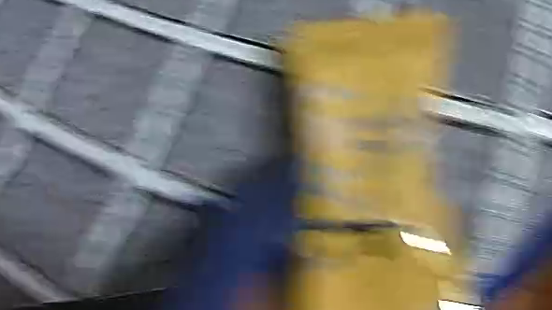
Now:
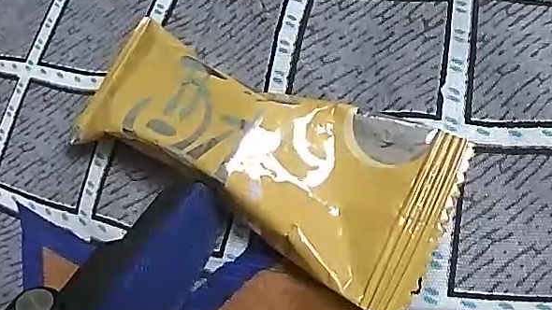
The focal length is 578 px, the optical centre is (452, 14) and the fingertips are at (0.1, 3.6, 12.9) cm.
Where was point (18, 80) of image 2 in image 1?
[191, 48]
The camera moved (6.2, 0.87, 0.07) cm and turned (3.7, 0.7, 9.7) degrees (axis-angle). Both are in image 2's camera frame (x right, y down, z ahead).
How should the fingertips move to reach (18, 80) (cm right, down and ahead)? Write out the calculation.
In image 1: (191, 48)
Lens distortion: too large to triangulate
Depth ≈ 13.4 cm
Right of the camera ≈ -12.8 cm
Down from the camera ≈ 1.9 cm
Offset = (right, down, depth) − fingertips = (-12.8, 1.9, 13.4) − (0.1, 3.6, 12.9) = (-12.9, -1.7, 0.5) cm
Is that point where the fingertips would close? no
